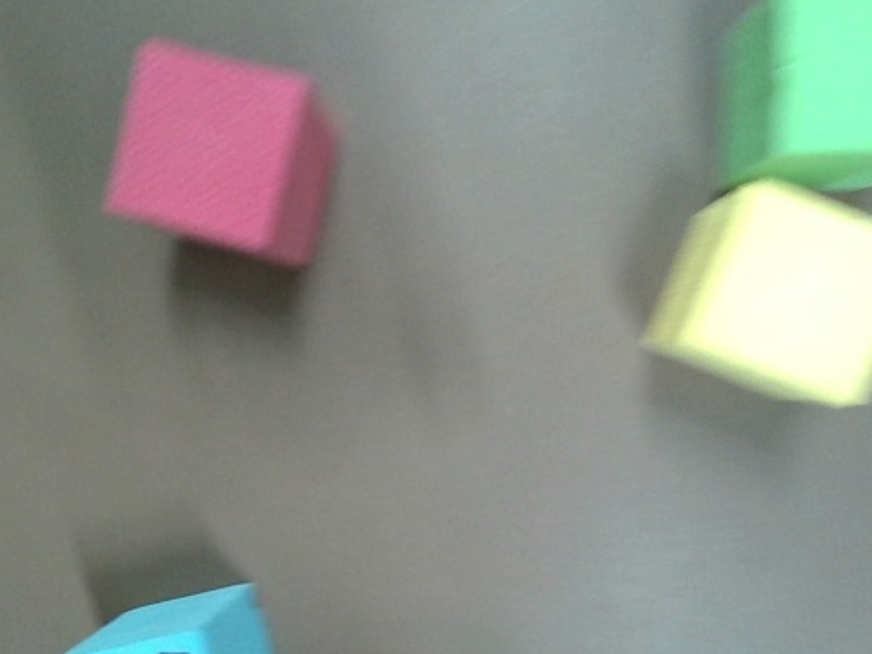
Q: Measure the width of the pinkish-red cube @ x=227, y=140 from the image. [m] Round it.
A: About 0.08m, judging by the image.
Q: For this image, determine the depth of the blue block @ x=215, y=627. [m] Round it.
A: 0.28m or so.
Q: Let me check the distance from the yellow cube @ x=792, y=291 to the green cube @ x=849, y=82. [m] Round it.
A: Looks like 0.07m.
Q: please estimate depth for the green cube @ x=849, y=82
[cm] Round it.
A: I'd say 23cm.
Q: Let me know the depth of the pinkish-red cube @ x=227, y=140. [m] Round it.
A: 0.25m or so.
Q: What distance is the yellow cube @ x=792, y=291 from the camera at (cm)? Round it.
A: I'd say 24cm.
